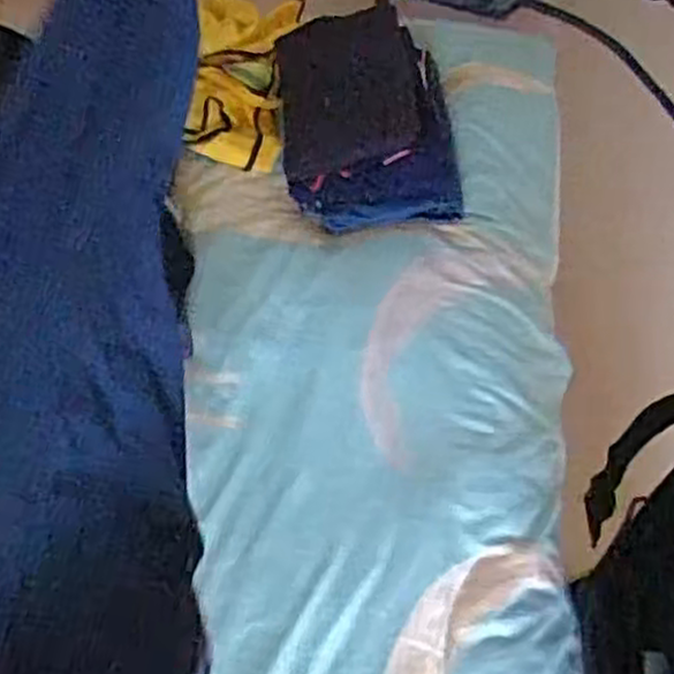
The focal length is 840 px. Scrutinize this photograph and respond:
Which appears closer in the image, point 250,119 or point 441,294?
point 441,294

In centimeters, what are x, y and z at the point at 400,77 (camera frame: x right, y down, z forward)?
(7.4, -30.2, 94.7)

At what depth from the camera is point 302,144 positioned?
0.95m

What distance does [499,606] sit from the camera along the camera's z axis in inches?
29.73

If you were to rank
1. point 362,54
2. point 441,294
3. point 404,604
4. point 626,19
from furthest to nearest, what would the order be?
point 362,54, point 441,294, point 404,604, point 626,19

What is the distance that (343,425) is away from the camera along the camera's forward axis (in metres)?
0.83

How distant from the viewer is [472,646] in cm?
73.7

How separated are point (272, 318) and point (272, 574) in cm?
24.9

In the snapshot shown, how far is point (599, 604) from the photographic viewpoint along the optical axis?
475mm

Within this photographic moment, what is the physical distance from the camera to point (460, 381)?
2.740 feet

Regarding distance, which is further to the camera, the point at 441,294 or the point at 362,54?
the point at 362,54

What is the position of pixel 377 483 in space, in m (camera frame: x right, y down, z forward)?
(0.038, 0.131, 0.802)

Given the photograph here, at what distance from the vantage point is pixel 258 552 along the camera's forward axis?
79.7 cm

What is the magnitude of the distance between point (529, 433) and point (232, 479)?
11.34 inches

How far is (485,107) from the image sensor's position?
38.12 inches

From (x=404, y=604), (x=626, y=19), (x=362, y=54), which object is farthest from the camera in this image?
(x=362, y=54)

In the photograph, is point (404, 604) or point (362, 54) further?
point (362, 54)

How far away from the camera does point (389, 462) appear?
80.8 centimetres

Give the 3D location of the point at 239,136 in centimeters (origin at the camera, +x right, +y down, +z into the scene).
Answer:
(-11.8, -24.2, 99.4)

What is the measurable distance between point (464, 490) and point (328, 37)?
561 millimetres

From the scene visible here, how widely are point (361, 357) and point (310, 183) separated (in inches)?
8.57

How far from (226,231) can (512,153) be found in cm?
35.5

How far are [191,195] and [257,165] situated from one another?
3.42 inches
